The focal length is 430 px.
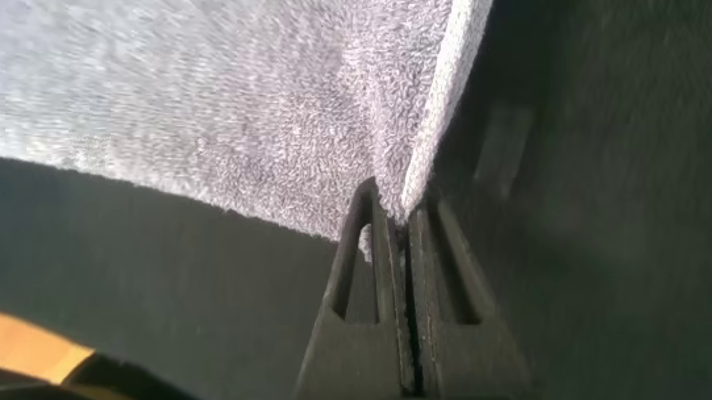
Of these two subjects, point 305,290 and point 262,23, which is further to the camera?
point 305,290

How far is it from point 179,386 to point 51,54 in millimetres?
181

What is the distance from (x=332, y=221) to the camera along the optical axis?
0.578 ft

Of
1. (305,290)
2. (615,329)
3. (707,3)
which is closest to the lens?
(707,3)

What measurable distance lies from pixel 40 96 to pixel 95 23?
1.97 inches

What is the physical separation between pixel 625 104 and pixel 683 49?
0.070ft

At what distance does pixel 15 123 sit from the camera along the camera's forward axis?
212mm

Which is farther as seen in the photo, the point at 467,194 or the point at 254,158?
the point at 254,158

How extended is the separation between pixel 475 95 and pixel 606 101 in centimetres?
4.2

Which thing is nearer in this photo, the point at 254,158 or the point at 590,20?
the point at 590,20

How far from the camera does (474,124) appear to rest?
154mm

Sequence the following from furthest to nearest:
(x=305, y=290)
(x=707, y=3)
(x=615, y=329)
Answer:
(x=305, y=290)
(x=615, y=329)
(x=707, y=3)

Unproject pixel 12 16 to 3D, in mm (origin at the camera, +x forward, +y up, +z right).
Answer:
(199, 85, -159)

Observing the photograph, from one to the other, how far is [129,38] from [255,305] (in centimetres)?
13.2

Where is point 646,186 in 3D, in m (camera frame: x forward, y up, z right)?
(0.142, 0.005, 0.098)

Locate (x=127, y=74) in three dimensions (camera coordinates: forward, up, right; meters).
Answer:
(0.188, 0.055, -0.100)

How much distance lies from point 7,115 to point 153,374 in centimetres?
15.6

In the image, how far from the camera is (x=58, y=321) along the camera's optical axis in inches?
10.21

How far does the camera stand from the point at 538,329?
6.51 inches

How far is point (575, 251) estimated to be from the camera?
0.505 ft

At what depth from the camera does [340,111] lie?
16.3 cm

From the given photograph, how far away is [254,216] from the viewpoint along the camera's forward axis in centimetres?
19.3

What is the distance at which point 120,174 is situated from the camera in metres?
0.205
